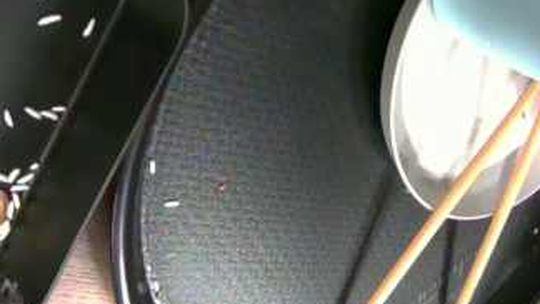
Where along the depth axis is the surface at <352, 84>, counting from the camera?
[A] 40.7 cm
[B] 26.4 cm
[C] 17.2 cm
B
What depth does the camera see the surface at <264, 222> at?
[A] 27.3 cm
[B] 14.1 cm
A
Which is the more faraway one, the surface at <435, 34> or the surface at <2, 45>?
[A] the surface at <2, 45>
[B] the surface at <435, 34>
B
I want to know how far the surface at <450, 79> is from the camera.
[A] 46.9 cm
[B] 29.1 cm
B
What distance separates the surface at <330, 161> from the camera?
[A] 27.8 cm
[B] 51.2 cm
A
